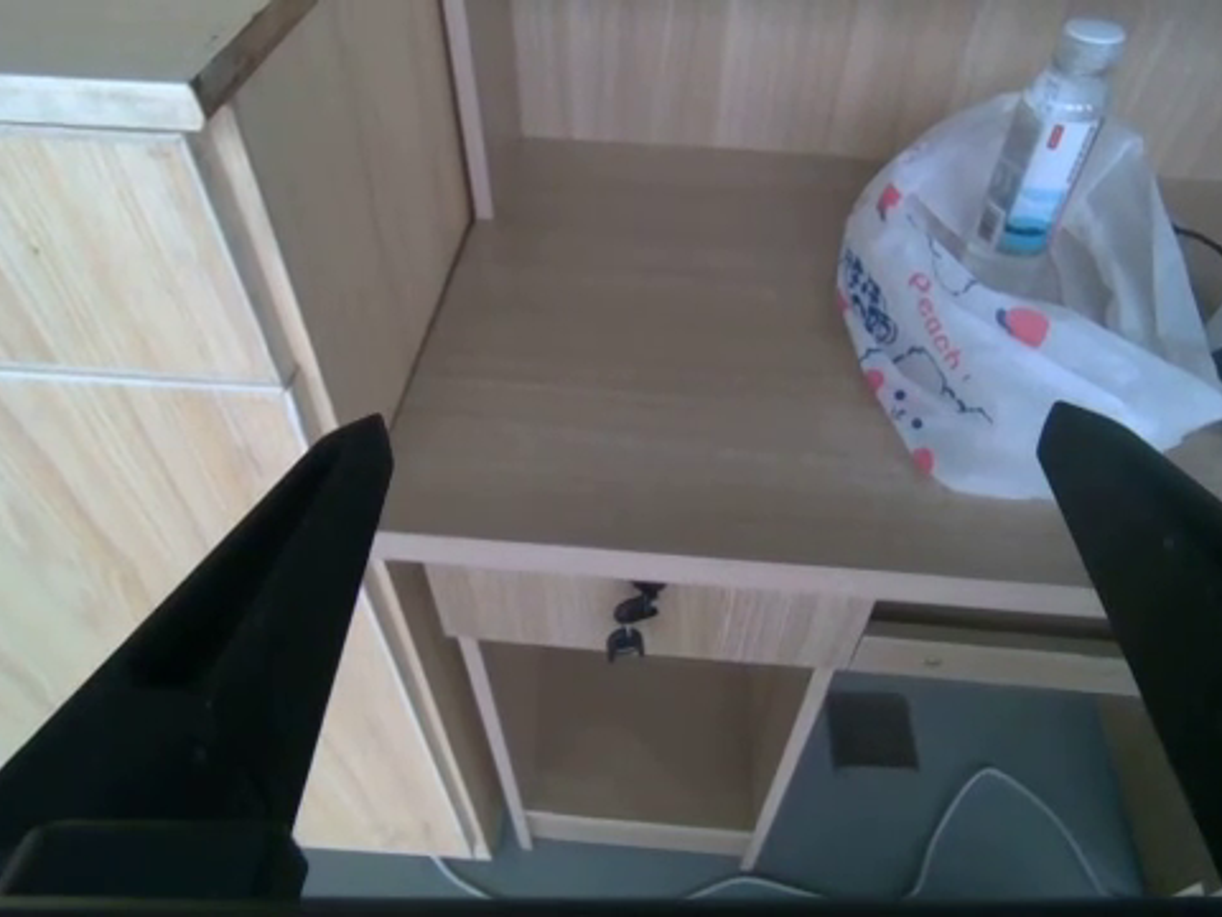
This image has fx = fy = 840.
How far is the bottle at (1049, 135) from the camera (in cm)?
52.1
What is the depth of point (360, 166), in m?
0.442
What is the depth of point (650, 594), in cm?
50.7
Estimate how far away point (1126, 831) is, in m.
1.063
